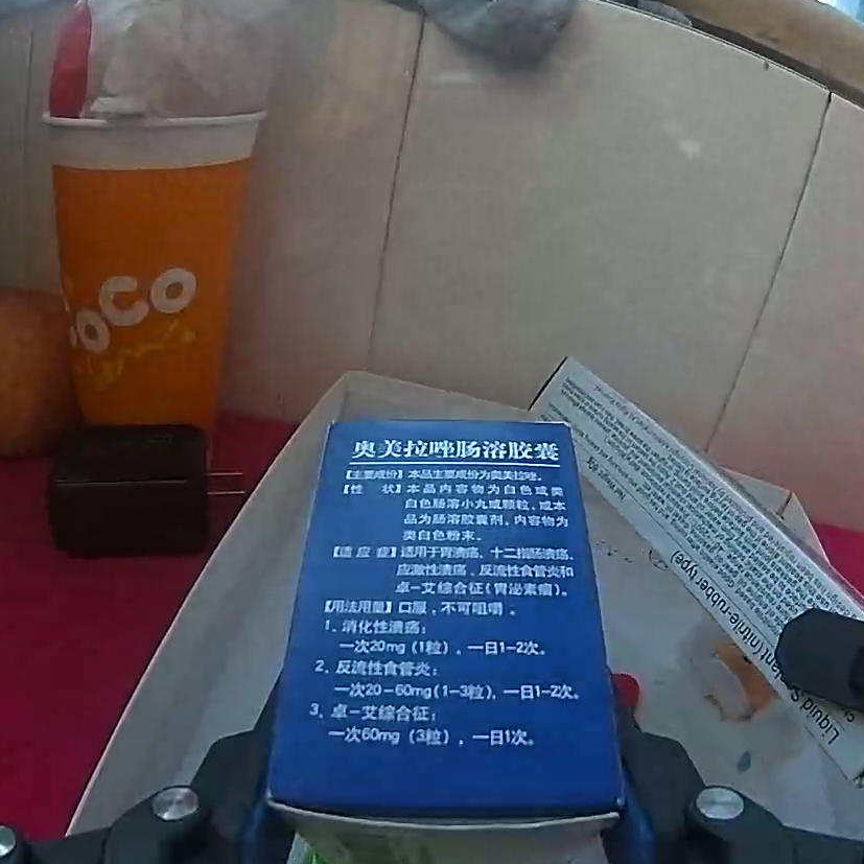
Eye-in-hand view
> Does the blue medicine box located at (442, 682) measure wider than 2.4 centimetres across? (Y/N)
Y
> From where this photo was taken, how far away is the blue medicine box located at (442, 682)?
9.1 centimetres
